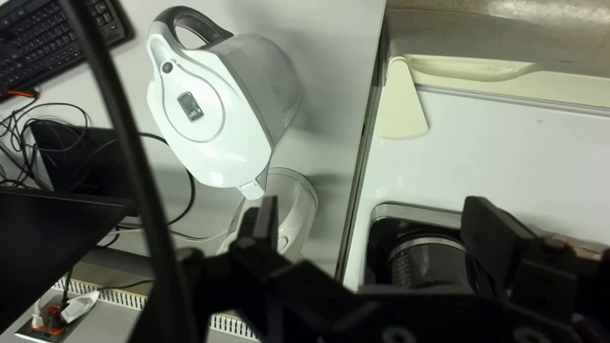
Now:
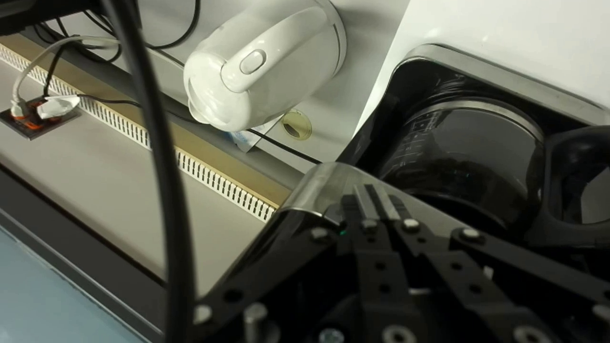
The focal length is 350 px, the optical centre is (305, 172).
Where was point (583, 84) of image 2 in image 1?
hidden
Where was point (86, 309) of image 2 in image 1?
out of view
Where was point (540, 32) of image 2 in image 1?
[441, 187]
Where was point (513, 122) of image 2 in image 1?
[449, 245]
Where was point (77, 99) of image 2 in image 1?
[97, 293]
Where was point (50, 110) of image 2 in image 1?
[74, 311]
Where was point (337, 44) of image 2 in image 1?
[312, 200]
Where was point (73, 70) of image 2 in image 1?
[84, 268]
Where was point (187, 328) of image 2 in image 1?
on the gripper
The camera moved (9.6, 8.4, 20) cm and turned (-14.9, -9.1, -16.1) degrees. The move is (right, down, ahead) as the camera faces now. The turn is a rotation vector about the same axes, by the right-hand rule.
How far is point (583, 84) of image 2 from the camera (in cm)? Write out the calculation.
Same point in image 1: hidden, so can't triangulate
Depth: about 32.1 cm
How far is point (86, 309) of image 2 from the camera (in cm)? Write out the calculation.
Same point in image 1: out of view, so can't triangulate
Depth: about 58.9 cm
